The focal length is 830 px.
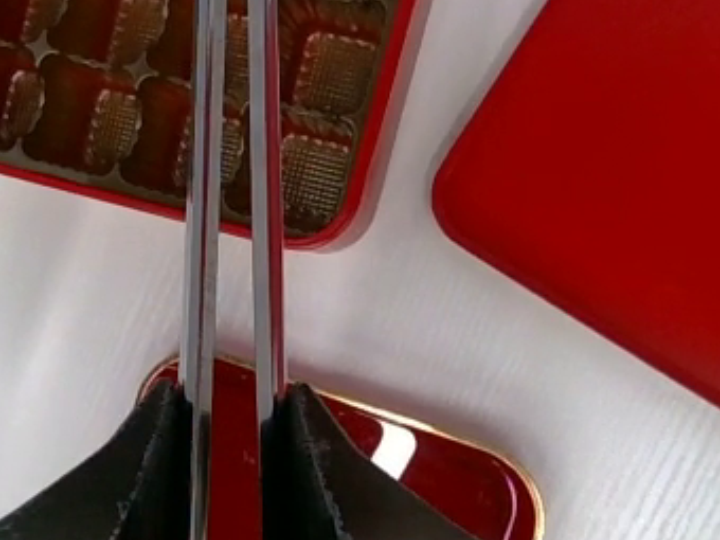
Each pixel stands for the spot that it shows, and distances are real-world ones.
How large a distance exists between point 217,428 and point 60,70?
16.5 cm

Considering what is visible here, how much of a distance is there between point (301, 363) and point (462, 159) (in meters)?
0.10

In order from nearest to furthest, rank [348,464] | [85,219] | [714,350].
[348,464] → [714,350] → [85,219]

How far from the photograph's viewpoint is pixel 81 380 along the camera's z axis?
35.9 centimetres

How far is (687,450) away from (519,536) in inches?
2.80

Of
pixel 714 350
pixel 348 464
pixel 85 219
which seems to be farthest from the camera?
pixel 85 219

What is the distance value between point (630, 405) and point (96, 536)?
0.939 feet

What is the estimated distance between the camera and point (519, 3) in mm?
337

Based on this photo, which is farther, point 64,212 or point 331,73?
point 64,212

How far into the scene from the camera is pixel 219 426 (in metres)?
0.35

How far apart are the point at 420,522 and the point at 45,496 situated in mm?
41

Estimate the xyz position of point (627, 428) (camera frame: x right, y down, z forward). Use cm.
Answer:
(10.2, 6.1, 33.2)

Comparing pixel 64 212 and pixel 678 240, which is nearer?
pixel 678 240

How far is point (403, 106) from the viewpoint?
34.2cm

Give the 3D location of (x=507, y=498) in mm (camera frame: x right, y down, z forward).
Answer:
(57, 90, 331)

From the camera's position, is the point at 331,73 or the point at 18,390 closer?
the point at 331,73

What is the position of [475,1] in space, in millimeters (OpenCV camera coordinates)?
(44, -106, 340)

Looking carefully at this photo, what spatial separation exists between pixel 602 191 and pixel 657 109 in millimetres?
36

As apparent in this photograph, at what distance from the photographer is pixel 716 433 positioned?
328 millimetres

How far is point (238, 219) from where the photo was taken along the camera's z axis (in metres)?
0.30

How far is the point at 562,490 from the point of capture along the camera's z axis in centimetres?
33.5

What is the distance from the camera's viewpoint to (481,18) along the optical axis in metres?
0.34

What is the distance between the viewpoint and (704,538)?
0.33m
